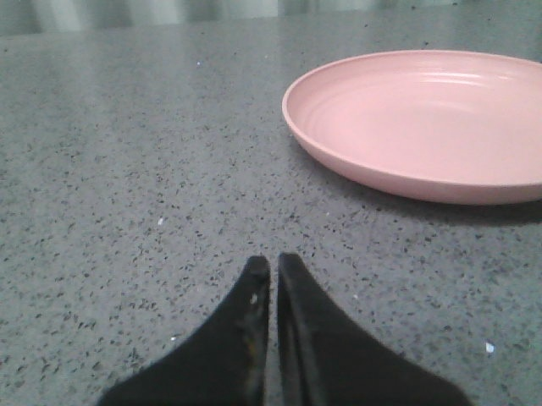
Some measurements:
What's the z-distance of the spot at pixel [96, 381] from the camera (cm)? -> 14.5 centimeters
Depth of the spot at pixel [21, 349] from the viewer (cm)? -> 15.7 centimeters
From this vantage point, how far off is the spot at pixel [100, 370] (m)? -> 0.149 meters
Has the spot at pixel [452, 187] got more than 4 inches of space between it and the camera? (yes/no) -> Yes
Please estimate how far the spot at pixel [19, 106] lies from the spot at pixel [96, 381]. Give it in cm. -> 29.9 centimeters
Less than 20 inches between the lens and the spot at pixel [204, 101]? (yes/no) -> Yes
